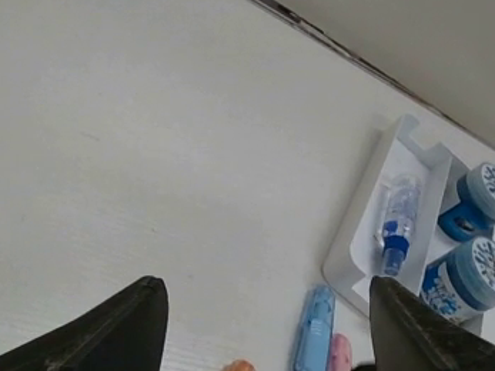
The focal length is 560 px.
The left/right displacement of the small bottle at x=397, y=220 relative to the tool tip is 11 centimeters right.
With respect to the fingers, the blue case at x=315, y=334 is located on the right.
From the lens, the blue case at x=315, y=334 is about 42 centimeters away.
In the pointing direction, the distance still to close between the jaws and the small bottle at x=397, y=220 is 26 centimeters.
